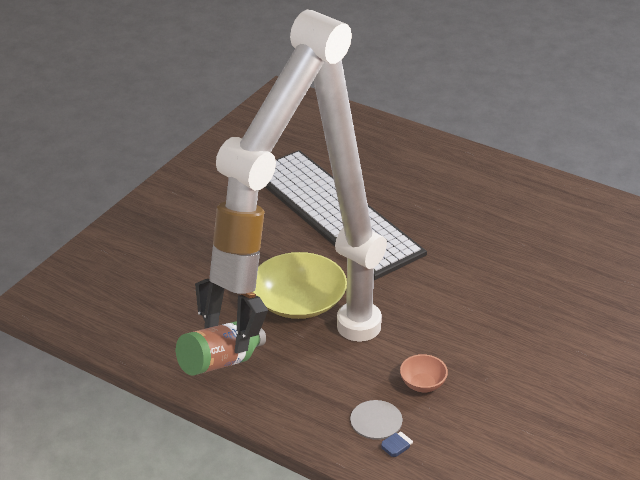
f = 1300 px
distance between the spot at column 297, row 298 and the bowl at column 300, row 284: 4 cm
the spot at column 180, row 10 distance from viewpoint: 497 cm
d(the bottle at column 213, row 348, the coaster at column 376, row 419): 36 cm
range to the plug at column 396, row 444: 215 cm
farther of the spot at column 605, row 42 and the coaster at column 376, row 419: the spot at column 605, row 42
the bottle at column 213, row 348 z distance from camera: 200 cm
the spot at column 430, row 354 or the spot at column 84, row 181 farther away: the spot at column 84, row 181
